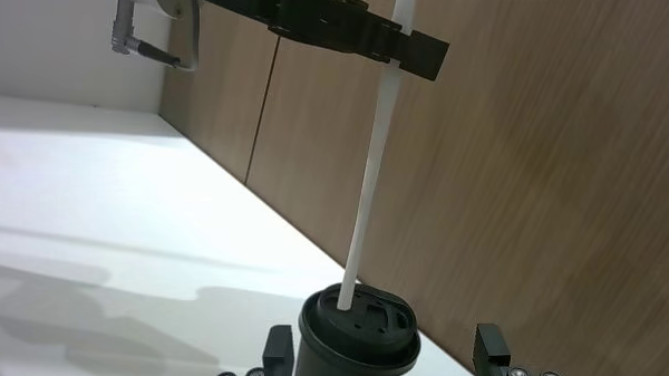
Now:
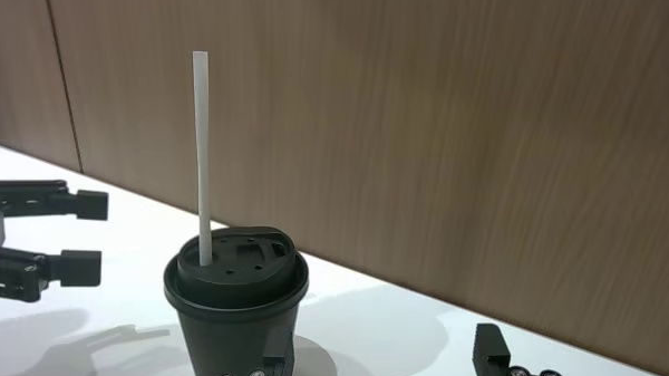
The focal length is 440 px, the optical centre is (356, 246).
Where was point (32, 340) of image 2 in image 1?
[175, 314]
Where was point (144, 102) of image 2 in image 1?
[318, 146]
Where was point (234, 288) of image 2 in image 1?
[358, 342]
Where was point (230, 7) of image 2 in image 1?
[421, 96]
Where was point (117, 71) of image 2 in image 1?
[307, 116]
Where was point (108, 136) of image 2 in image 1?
[278, 163]
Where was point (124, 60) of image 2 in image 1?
[316, 110]
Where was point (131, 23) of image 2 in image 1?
[333, 84]
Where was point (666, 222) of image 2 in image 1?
out of view
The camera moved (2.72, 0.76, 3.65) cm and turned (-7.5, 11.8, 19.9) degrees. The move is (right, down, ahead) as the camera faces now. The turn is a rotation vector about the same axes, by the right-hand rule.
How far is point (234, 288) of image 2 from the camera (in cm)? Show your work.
Same point in image 1: (358, 342)
Lens distortion: small
Without the rotation = (358, 342) rotated by (7.5, -11.8, -19.9) degrees = (292, 294)
Parallax in x = 292 − 234 = 58 px
Pixels from centre = 292 − 356 = -64 px
Depth = (focal length × move right − pixels from centre × move ahead) ÷ parallax = (440 × 2.72 − (-64) × 3.65) ÷ 58 = (1196.8 − (-233.6)) ÷ 58 = 1430.4 ÷ 58 = 24.7 cm
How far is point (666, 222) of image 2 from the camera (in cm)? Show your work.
Same point in image 1: out of view, so can't triangulate
Depth ≈ 32.7 cm
